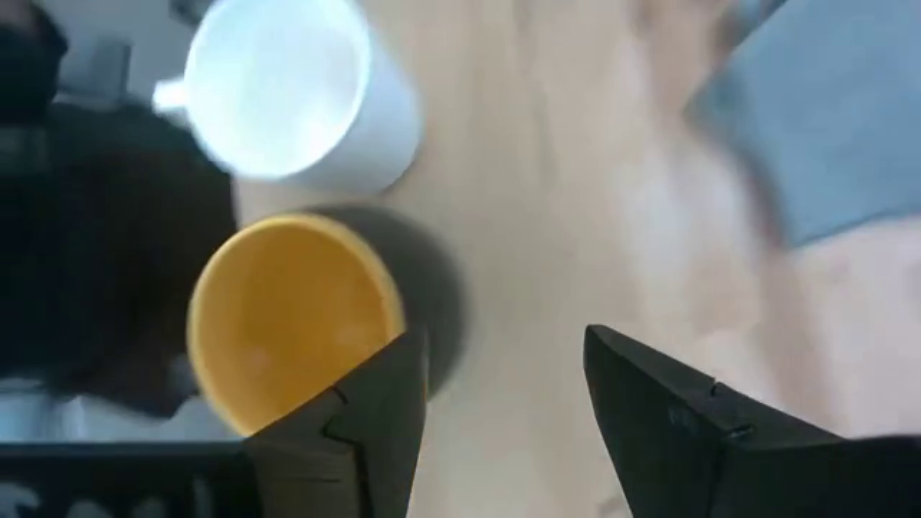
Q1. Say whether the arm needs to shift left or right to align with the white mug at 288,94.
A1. left

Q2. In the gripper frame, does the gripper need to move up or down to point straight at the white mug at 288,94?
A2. up

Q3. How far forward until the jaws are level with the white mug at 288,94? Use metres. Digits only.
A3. 0.12

